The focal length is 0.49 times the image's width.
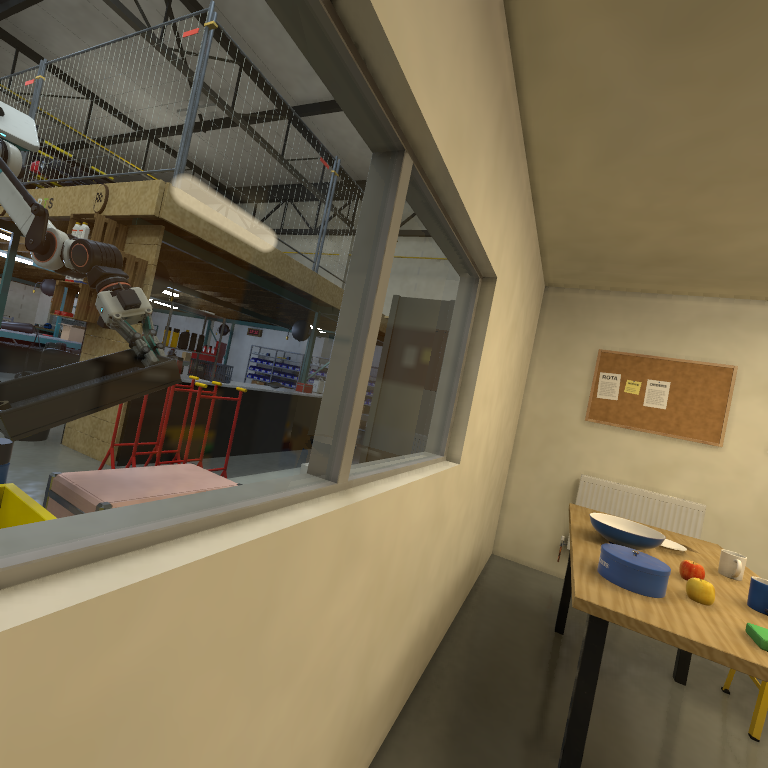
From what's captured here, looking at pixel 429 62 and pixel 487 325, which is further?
pixel 487 325

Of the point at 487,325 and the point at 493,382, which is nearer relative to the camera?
the point at 487,325

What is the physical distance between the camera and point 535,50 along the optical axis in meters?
1.275

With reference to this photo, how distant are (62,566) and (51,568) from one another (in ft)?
0.033

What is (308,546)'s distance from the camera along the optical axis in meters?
0.715

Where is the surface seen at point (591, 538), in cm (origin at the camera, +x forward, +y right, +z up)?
(175.7, 92.8, -69.1)

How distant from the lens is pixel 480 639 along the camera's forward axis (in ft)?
6.978

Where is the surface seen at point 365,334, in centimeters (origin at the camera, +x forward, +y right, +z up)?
(91.1, -4.3, 11.5)

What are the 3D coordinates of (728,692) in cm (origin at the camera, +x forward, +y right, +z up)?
(208.6, 183.0, -163.9)

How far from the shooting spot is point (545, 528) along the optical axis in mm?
3285

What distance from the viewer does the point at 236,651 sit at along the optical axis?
586mm

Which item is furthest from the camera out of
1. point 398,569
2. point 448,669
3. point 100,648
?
point 448,669

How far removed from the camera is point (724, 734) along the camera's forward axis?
1.778 meters

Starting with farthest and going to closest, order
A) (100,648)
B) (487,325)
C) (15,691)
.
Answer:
(487,325), (100,648), (15,691)

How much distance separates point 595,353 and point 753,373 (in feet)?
3.333

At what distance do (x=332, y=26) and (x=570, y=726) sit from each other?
175.5 centimetres

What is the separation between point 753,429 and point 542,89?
2.833m

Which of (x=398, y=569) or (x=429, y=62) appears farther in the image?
(x=398, y=569)

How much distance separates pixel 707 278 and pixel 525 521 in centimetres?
224.2

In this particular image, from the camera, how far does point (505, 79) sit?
1300 millimetres

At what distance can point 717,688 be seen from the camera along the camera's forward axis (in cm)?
212.0

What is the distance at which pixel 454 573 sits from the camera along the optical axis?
204.1 centimetres

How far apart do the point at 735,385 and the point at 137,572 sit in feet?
12.236
